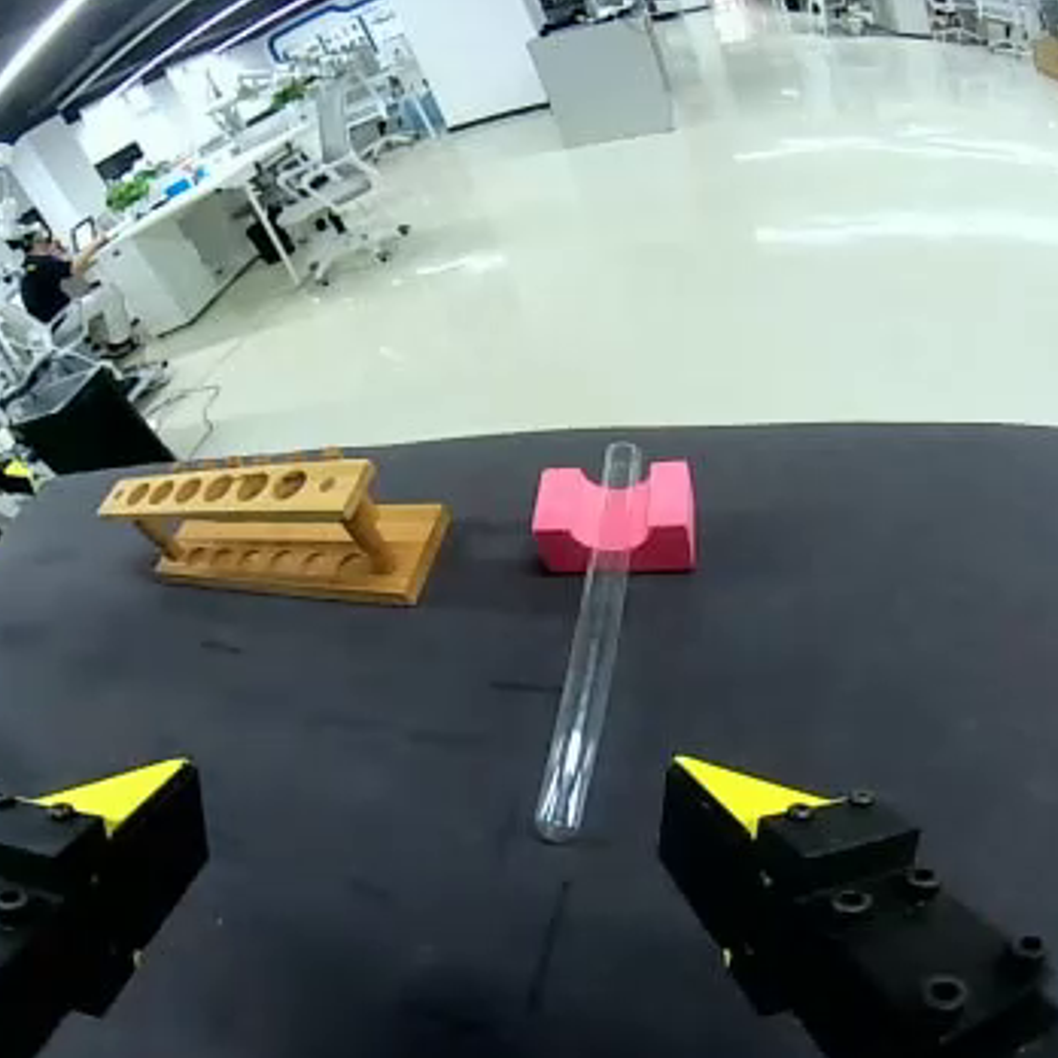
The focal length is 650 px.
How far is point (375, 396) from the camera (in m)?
2.100
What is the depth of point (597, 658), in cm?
30.0
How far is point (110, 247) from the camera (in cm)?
312.9
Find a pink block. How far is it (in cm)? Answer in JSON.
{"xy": [661, 536], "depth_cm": 30.2}
